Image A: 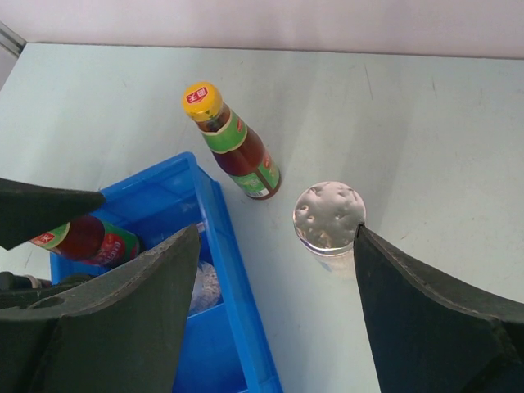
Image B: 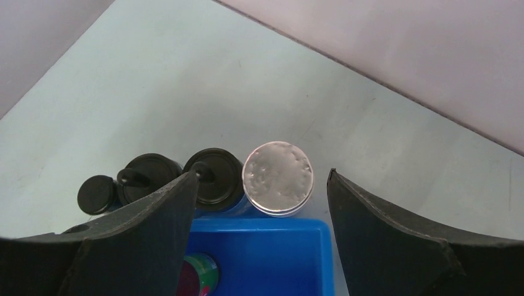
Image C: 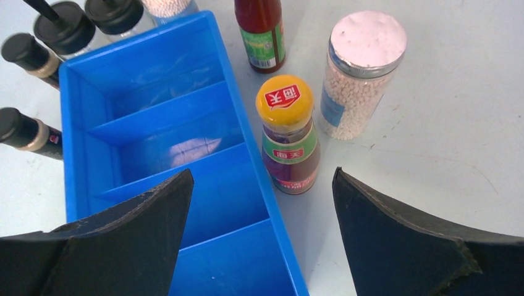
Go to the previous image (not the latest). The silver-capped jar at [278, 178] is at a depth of 21 cm.
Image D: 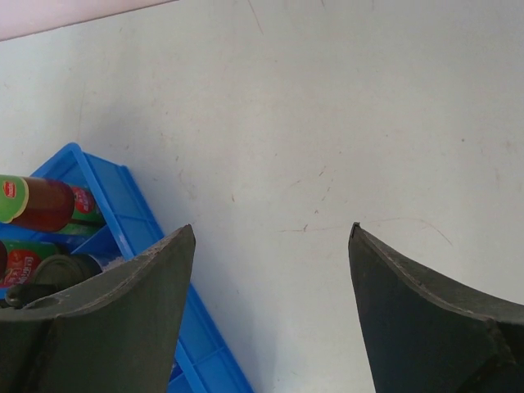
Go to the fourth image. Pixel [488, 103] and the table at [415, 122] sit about 7 cm from each other.
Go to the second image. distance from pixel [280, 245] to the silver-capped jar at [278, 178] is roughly 15 cm
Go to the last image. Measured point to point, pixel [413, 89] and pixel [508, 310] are 34 cm apart.
